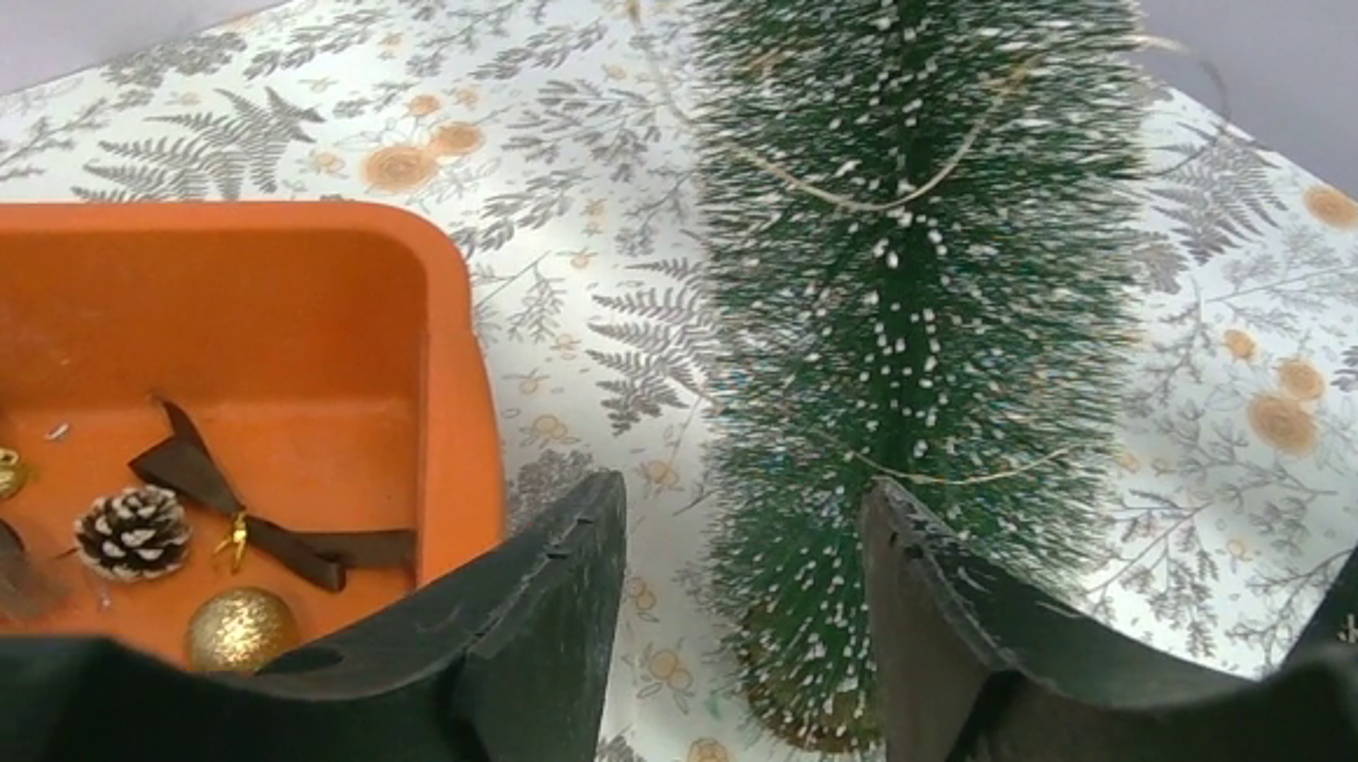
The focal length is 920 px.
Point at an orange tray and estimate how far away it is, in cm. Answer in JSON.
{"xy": [305, 326], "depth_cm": 39.7}
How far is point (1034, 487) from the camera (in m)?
0.240
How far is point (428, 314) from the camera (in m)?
0.347
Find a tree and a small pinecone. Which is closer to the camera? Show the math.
Tree: pixel (917, 15), depth ≈ 17.4 cm
Small pinecone: pixel (132, 534), depth ≈ 35.1 cm
Comparison: 17.4 < 35.1
Closer: tree
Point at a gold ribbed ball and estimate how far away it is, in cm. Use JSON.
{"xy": [241, 627], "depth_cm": 33.6}
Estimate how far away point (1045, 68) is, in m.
0.185
